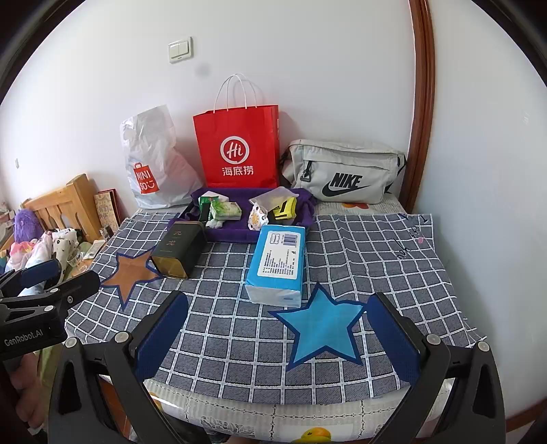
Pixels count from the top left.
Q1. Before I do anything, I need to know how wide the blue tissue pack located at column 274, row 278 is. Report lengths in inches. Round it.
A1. 3

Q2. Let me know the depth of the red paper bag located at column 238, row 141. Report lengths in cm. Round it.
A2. 54

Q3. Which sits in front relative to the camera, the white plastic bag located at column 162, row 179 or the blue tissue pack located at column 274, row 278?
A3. blue tissue pack

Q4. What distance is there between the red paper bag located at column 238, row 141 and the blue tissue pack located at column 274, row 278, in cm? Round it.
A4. 40

